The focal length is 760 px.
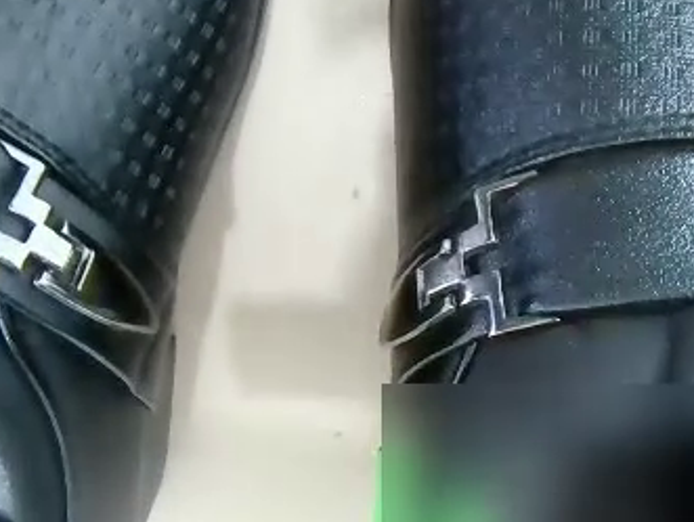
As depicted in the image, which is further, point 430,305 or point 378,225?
point 378,225

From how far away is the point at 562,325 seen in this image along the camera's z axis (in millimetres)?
100

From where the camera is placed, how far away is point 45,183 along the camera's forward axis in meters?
0.122

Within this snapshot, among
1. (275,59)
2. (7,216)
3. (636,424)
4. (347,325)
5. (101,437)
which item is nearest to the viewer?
(636,424)

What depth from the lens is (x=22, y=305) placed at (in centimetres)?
11.8

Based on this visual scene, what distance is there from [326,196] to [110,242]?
6.8 centimetres

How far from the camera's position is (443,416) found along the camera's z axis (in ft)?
0.306

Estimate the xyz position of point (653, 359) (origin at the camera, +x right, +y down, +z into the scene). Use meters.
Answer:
(0.039, 0.012, 0.092)

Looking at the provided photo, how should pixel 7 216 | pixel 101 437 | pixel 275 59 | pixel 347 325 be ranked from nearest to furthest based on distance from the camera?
pixel 7 216 < pixel 101 437 < pixel 275 59 < pixel 347 325

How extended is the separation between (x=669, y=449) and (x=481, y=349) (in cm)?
3.2

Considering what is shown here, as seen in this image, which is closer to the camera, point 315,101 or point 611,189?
point 611,189

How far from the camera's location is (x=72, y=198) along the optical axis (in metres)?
0.125

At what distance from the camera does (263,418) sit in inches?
8.23

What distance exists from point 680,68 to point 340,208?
0.325 feet

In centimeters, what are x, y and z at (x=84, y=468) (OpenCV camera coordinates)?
(-5.2, 3.9, 13.9)

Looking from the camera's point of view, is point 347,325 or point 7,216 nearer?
point 7,216

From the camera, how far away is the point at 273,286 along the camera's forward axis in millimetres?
196

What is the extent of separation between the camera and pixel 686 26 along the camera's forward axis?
0.346 ft

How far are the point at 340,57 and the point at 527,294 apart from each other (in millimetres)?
93

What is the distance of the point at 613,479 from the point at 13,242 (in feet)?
0.316

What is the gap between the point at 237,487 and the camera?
0.716 feet

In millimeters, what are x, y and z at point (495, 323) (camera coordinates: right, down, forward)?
(21, 9, 107)

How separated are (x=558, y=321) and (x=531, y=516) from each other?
1.11 inches
